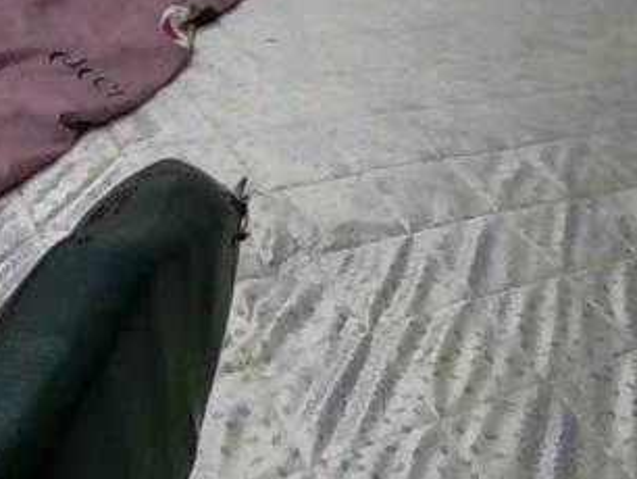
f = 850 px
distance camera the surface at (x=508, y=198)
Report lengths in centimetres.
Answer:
79.6 cm
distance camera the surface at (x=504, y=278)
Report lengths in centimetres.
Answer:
70.6 cm
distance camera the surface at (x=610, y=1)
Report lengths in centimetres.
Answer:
122.2 cm
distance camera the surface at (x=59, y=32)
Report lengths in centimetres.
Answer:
91.8 cm
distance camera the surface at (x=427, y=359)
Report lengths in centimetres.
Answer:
63.1 cm
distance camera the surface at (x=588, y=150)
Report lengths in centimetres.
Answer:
87.8 cm
